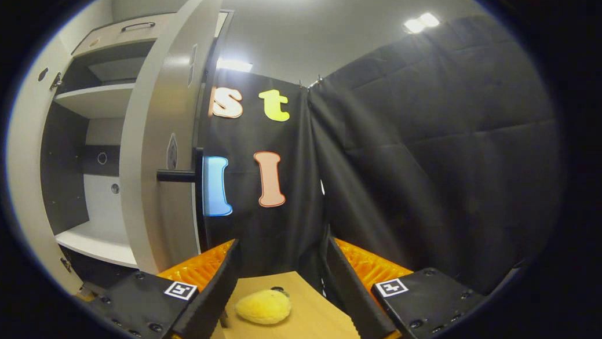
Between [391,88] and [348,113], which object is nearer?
[391,88]

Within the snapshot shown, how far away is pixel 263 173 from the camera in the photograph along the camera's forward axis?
854 mm

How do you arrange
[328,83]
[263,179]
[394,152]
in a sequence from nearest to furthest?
[394,152]
[263,179]
[328,83]

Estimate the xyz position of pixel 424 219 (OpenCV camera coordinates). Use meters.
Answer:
(0.488, 0.223, 0.577)

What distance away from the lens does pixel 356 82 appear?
0.88 metres

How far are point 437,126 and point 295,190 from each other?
759 millimetres

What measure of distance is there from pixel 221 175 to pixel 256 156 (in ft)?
0.69

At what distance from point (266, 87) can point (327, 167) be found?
67.0 centimetres

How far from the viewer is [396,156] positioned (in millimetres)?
700

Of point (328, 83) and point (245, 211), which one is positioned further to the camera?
point (328, 83)

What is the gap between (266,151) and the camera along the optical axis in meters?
0.89

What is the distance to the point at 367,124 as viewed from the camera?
0.82 metres

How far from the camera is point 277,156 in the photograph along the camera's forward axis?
92.0 cm

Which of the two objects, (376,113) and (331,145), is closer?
(376,113)

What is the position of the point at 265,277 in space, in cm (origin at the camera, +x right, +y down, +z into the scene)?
(-16.0, 62.1, 77.3)

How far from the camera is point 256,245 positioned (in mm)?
800

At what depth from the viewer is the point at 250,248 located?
0.78 meters

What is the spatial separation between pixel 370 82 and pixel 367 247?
35.95 inches

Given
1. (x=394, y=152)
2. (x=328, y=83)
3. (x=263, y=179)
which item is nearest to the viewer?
(x=394, y=152)

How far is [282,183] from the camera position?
91.3 centimetres

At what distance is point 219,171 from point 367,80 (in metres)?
0.89

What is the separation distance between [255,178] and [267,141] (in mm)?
232

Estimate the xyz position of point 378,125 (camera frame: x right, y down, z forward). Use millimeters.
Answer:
(360, -225, 778)
